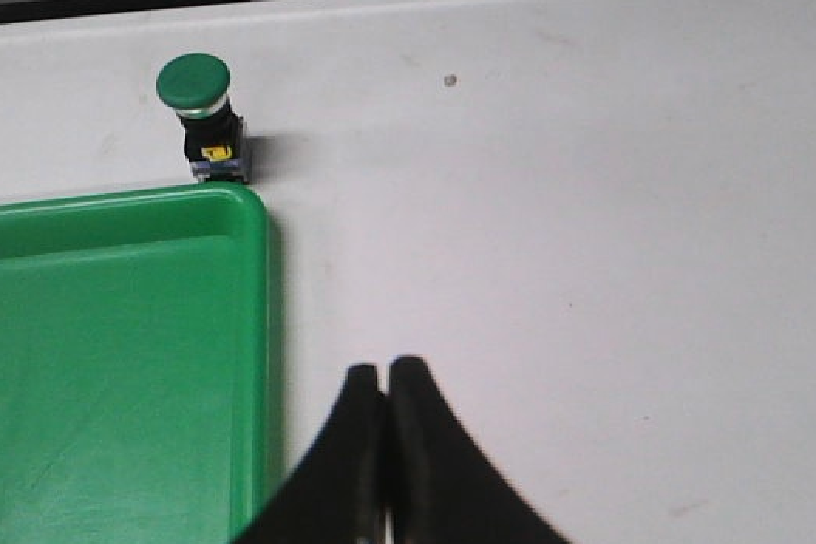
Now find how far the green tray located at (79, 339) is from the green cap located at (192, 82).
5.6in
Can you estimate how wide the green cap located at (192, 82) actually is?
1.4in
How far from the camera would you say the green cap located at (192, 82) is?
15.2in
